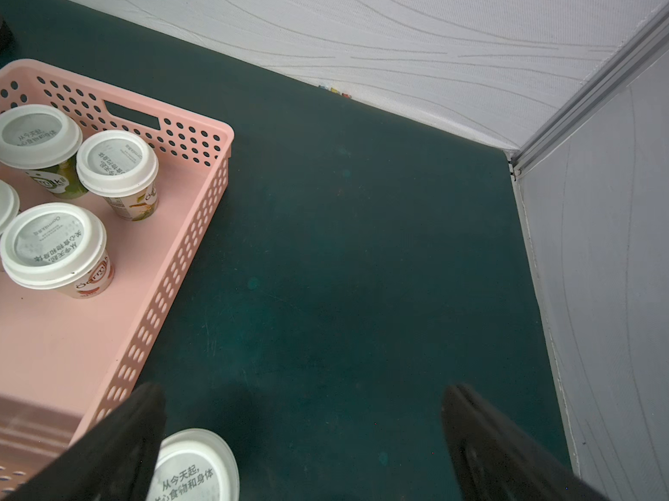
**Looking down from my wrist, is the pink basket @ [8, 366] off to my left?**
Yes.

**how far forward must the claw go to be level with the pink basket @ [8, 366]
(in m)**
0.12 m.

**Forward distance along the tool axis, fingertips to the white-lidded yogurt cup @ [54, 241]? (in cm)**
16 cm.

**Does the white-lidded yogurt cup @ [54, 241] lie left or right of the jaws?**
Left.

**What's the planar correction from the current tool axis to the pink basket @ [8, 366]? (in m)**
0.26 m left, then 0.12 m down.

